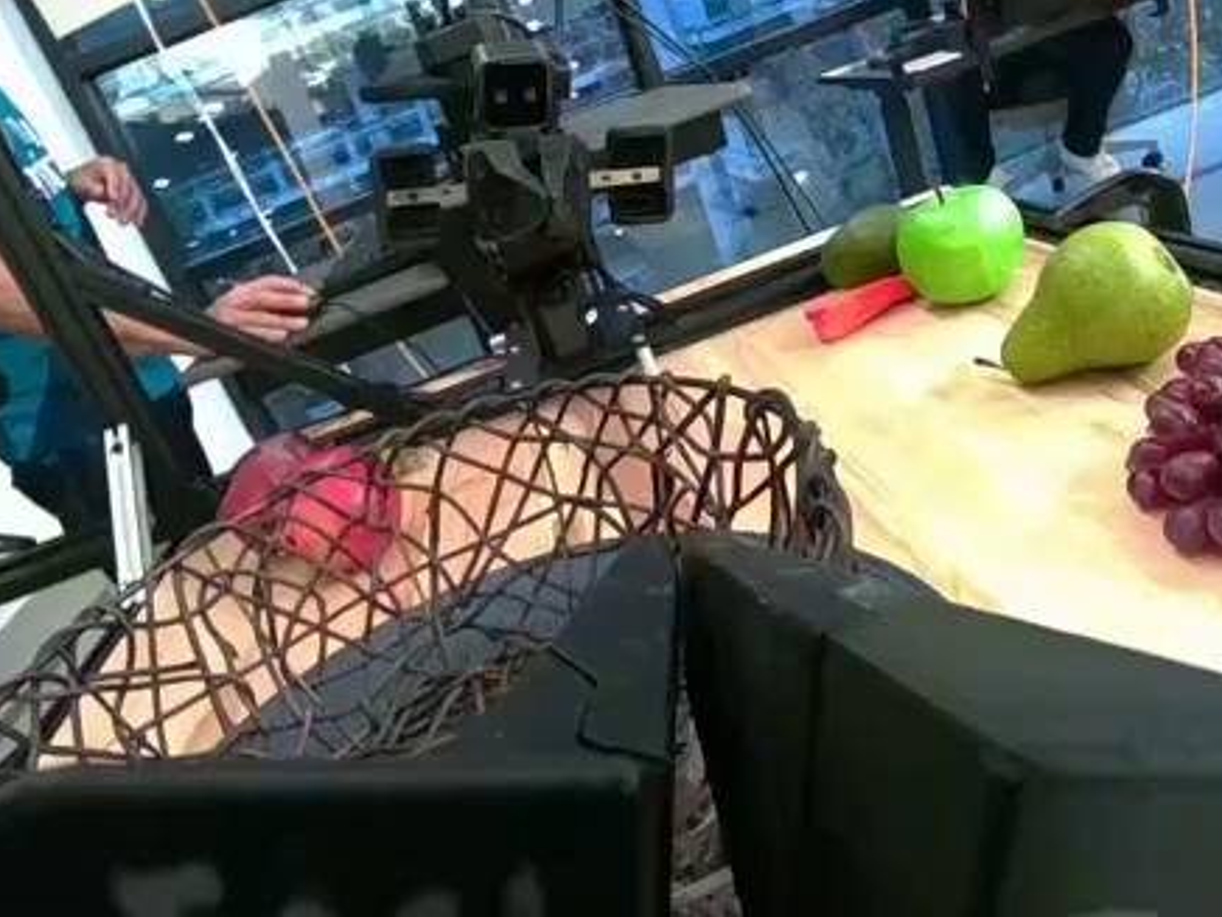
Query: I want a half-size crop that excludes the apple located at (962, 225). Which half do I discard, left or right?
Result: right
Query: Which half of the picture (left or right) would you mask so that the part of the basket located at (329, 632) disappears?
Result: left
